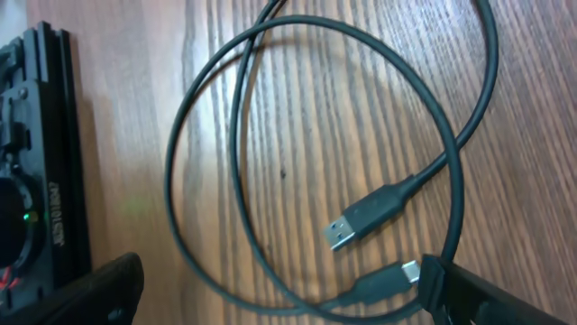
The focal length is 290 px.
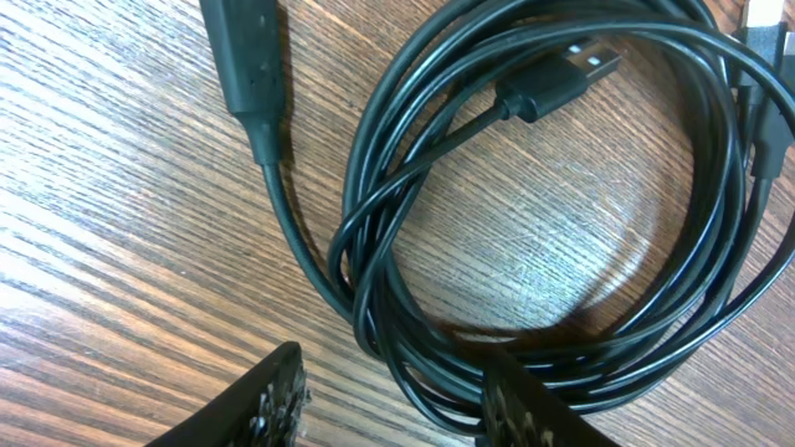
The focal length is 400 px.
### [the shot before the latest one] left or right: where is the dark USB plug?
right

